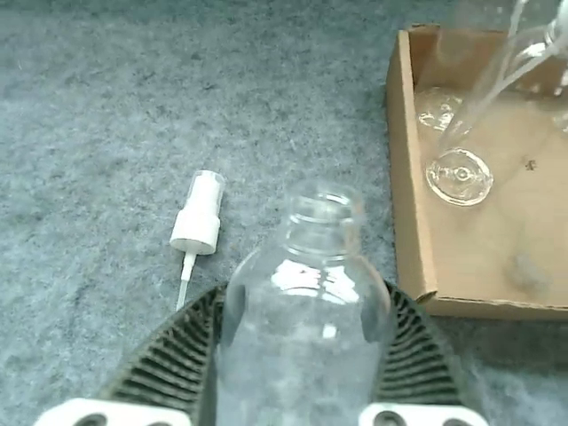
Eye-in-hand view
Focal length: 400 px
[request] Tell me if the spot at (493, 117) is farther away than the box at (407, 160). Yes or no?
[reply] Yes
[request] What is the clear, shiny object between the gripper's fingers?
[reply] It is an open transparent bottle.
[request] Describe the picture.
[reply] A gripper holds a clear bottle above a grey felt-like surface, with a white spray nozzle lying nearby and an open cardboard box containing clear objects on the right.
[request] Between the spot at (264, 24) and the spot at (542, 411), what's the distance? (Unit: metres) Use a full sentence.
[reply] The spot at (542, 411) lies at a distance from the spot at (264, 24) of about 0.280 metres.
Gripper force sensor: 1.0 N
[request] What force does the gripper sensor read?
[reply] The gripper force sensor reads 1.0 N.
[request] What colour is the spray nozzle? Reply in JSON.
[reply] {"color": "white"}
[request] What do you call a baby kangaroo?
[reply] A joey
